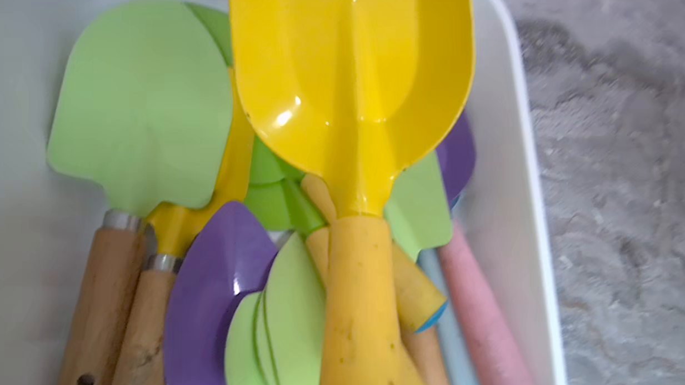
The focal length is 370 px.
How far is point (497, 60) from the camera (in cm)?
21.4
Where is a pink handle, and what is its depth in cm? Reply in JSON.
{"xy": [501, 369], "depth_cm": 18.8}
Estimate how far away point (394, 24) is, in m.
0.12
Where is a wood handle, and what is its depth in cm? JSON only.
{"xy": [116, 253], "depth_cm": 17.3}
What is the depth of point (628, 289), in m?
0.32
